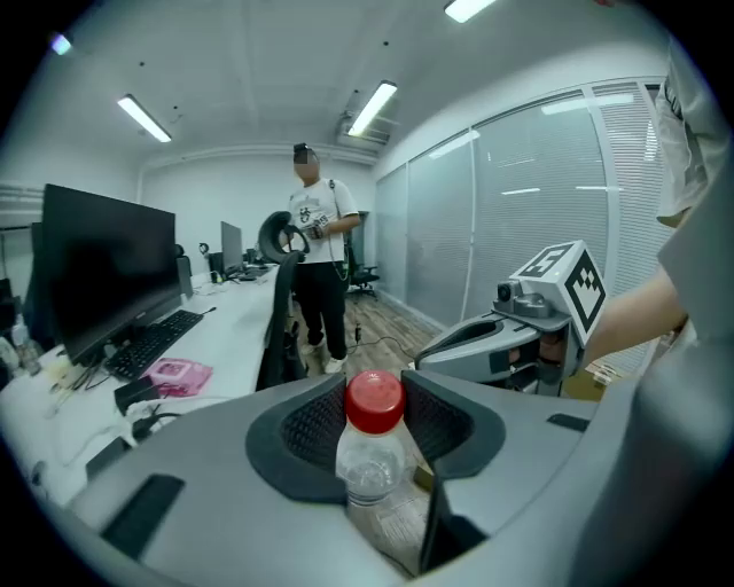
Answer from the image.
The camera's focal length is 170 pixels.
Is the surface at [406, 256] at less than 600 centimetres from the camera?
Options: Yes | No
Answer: Yes
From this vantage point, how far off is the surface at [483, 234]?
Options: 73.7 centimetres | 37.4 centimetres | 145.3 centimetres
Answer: 145.3 centimetres
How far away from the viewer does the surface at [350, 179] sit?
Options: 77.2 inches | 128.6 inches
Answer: 128.6 inches
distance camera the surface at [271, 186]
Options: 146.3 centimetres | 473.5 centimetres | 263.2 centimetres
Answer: 263.2 centimetres
